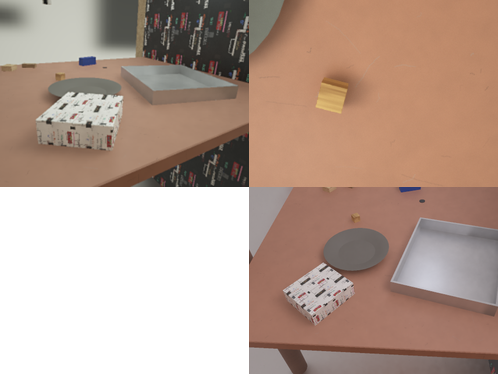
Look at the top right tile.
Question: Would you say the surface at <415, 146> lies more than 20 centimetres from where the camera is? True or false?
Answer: True.

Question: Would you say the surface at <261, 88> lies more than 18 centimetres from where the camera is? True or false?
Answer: True.

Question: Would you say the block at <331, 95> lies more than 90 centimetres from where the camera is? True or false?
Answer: False.

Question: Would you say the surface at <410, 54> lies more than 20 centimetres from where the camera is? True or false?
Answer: True.

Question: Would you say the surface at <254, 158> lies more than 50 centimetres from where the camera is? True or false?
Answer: False.

